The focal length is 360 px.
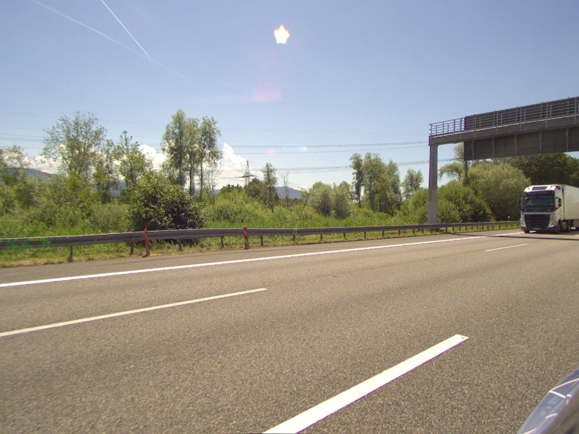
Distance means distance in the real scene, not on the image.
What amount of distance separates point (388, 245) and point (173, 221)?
10.3 m

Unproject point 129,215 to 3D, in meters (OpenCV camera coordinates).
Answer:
(-7.08, -0.09, 15.56)

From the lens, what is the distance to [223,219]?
27147 millimetres

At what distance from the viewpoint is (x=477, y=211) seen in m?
44.9

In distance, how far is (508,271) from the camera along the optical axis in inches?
369

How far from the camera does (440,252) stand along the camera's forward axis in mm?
13940

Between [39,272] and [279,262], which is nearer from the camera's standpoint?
[39,272]

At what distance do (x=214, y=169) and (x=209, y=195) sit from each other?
117 inches

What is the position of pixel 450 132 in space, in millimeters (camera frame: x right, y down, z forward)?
(13054, -6592, 29814)

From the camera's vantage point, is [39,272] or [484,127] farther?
[484,127]

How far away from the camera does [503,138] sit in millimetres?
28145

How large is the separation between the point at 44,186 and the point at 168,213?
51.8 feet

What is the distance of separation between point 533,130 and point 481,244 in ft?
47.7

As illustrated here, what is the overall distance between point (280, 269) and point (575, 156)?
90.8 meters

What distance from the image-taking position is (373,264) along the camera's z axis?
10.4 metres

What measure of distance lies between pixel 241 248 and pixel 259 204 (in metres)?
27.1

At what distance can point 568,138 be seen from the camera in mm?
25289

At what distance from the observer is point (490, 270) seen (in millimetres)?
9442

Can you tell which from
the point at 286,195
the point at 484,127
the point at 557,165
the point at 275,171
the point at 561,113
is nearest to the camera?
the point at 561,113

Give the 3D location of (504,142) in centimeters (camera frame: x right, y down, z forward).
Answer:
(1630, -547, 2805)

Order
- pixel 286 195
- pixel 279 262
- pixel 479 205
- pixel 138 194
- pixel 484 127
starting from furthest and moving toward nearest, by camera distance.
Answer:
pixel 286 195 > pixel 479 205 > pixel 484 127 > pixel 138 194 > pixel 279 262

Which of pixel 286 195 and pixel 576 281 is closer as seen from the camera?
pixel 576 281

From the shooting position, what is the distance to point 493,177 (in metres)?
54.2
